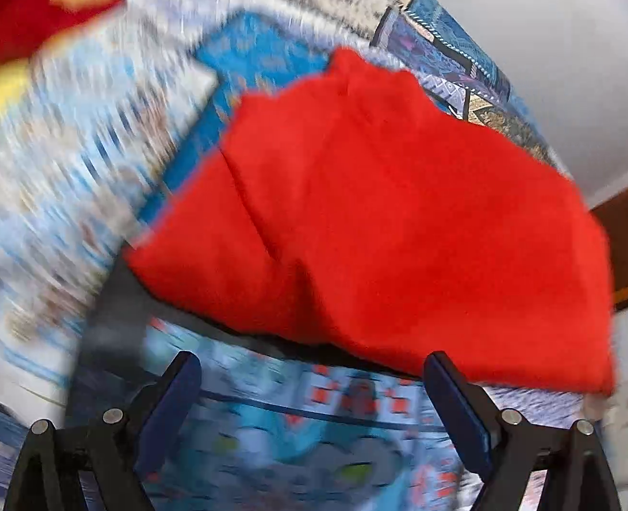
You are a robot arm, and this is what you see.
what is distance of the large red garment @ x=368, y=224 to the camera
Report lengths in millimeters. Just the number. 166
what is distance of the blue patterned bedspread @ x=291, y=459 to the camera
Report lengths in millimeters. Just the number. 122
what is distance of the point at x=393, y=363 to the camera
Report lengths in millimeters. Just the number. 141
